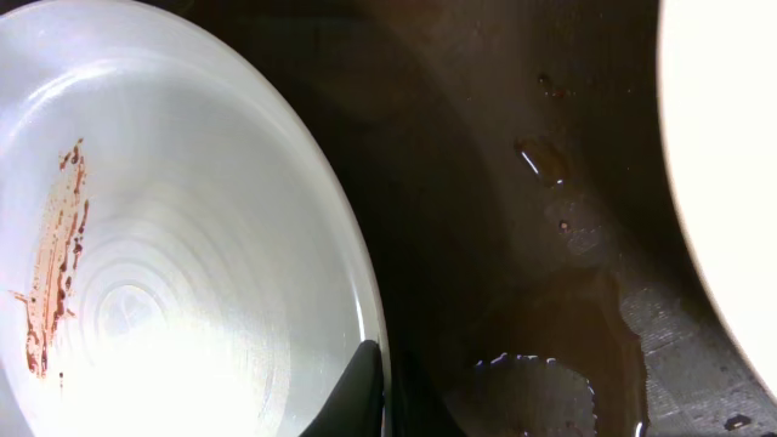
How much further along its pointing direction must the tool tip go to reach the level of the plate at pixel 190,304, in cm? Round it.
Roughly 3 centimeters
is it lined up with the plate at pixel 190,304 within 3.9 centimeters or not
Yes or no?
No
